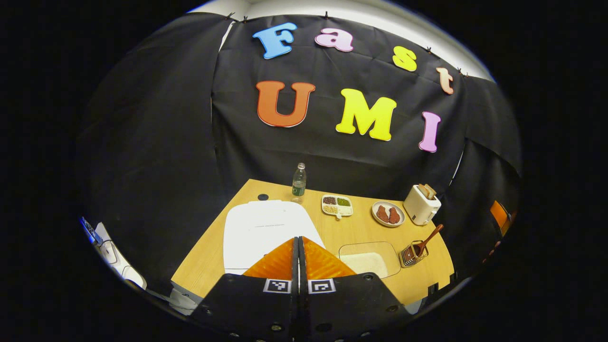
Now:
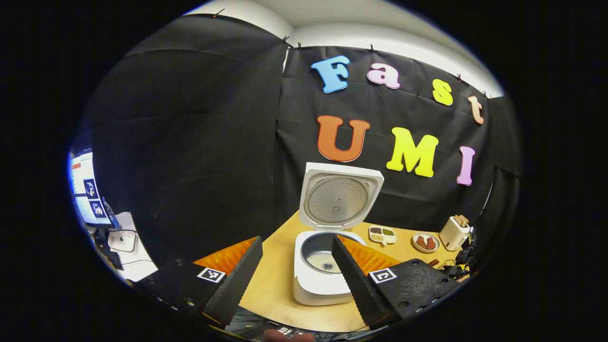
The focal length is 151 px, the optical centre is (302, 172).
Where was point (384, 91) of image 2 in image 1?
[333, 54]
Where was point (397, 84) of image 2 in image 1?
[349, 47]
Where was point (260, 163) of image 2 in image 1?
[200, 140]
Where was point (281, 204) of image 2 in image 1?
[229, 178]
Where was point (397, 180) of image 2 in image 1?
[350, 143]
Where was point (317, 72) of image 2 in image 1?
[258, 41]
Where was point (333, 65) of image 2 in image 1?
[277, 32]
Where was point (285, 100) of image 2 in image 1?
[223, 71]
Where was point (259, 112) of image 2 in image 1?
[194, 88]
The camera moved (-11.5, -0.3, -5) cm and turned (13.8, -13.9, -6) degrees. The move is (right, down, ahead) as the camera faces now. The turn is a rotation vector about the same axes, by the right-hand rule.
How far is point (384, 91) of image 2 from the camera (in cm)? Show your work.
Same point in image 1: (333, 54)
Lens distortion: too large to triangulate
Estimated depth ≈ 70.6 cm
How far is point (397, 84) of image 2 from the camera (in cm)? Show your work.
Same point in image 1: (349, 47)
Lens distortion: too large to triangulate
Estimated depth ≈ 66.0 cm
